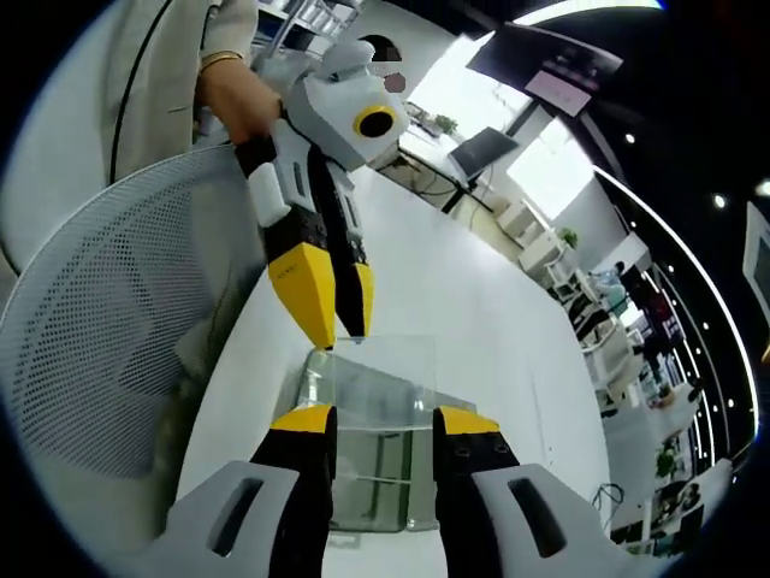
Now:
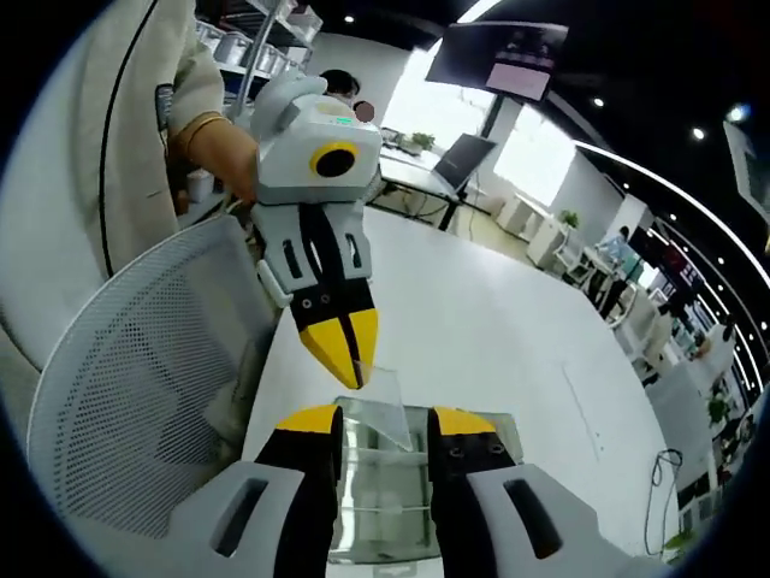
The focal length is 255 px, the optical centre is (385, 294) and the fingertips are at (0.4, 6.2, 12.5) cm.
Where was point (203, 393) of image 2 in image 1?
[178, 325]
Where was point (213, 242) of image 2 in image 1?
[222, 171]
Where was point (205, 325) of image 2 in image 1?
[193, 251]
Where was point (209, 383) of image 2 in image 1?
[186, 316]
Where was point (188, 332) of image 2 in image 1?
[176, 255]
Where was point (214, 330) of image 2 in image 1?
[201, 260]
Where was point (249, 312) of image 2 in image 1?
[239, 250]
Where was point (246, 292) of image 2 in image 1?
[240, 229]
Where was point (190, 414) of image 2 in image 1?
[162, 346]
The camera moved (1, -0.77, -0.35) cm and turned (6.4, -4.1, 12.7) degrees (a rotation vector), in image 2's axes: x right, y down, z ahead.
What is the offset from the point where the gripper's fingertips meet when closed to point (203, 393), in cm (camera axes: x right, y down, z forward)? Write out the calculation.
Match in image 1: (178, 325)
Lens distortion: too large to triangulate
Estimated depth ≈ 18.7 cm
Right of the camera ≈ -17.7 cm
Down from the camera ≈ 9.6 cm
From the fingertips = (right, down, depth) − fingertips = (-17.7, 9.6, 18.7) − (0.4, 6.2, 12.5) = (-18.1, 3.4, 6.2) cm
Between the fingers? no
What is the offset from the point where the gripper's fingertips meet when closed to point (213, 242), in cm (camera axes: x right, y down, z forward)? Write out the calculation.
Match in image 1: (222, 171)
Lens distortion: too large to triangulate
Estimated depth ≈ 20.2 cm
Right of the camera ≈ -16.7 cm
Down from the camera ≈ -5.0 cm
From the fingertips = (right, down, depth) − fingertips = (-16.7, -5.0, 20.2) − (0.4, 6.2, 12.5) = (-17.1, -11.2, 7.7) cm
Between the fingers? no
